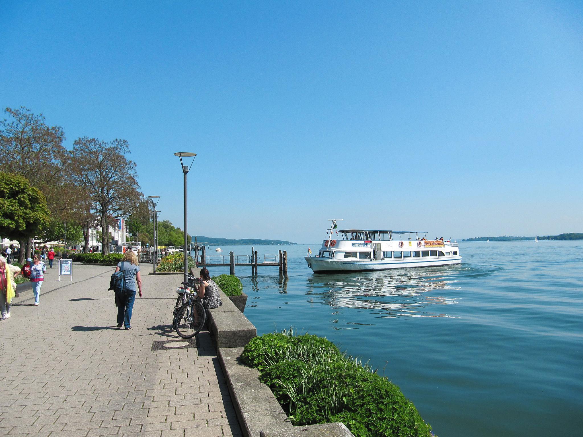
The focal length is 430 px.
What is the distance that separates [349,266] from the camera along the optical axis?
39969 mm

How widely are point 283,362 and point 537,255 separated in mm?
83254

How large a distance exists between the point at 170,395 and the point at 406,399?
2.90 m

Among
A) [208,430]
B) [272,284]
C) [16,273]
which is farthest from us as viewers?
[272,284]

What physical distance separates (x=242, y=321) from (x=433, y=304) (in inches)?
576

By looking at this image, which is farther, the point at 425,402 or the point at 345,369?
the point at 425,402

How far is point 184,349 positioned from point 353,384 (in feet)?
14.0

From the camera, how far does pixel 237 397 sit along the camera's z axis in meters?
4.60

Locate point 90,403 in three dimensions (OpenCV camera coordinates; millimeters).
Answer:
(-2337, 2148, 5000)

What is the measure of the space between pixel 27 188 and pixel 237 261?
27736 mm

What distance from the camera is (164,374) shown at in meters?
6.11

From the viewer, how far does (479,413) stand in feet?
23.6

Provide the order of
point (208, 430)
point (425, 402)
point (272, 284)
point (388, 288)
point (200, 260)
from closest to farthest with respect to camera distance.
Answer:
point (208, 430)
point (425, 402)
point (388, 288)
point (272, 284)
point (200, 260)

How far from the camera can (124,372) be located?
6.18 metres

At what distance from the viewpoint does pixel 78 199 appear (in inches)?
1480

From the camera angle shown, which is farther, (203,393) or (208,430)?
(203,393)

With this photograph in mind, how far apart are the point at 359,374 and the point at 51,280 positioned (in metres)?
21.8

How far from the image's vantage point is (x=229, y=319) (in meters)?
7.91

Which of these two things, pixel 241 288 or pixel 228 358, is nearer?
pixel 228 358

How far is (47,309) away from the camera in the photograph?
12.6 metres

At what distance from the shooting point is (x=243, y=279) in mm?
38719

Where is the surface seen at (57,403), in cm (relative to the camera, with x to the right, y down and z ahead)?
(-272, 215, 500)

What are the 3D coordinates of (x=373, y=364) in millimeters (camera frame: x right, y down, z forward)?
(1871, 3337, 9805)
